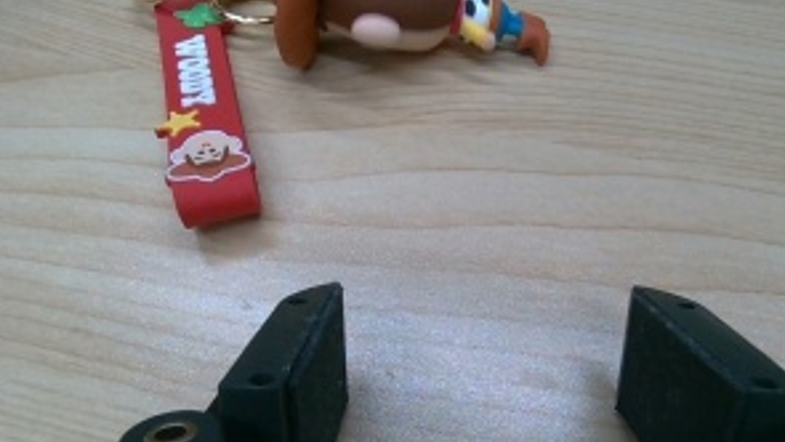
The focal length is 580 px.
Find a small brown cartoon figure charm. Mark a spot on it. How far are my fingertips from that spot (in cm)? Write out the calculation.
Where the fingertips would meet: at (483, 345), depth ~ 11.2 cm
Small brown cartoon figure charm: at (405, 22), depth ~ 13.8 cm
Forward = object depth - fingertip depth = 13.8 - 11.2 = 2.6 cm
Right of the fingertips ~ -1.7 cm
Down from the fingertips ~ -7.5 cm
Straight-line distance = sqrt(forward**2 + right**2 + down**2) = sqrt(2.6**2 + (-1.7)**2 + (-7.5)**2) = 8.1 cm
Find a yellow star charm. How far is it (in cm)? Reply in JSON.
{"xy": [182, 121], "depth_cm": 13.2}
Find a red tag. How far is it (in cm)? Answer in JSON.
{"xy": [208, 174], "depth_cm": 12.0}
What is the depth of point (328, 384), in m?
0.085
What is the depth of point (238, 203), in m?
0.122
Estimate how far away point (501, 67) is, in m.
0.155
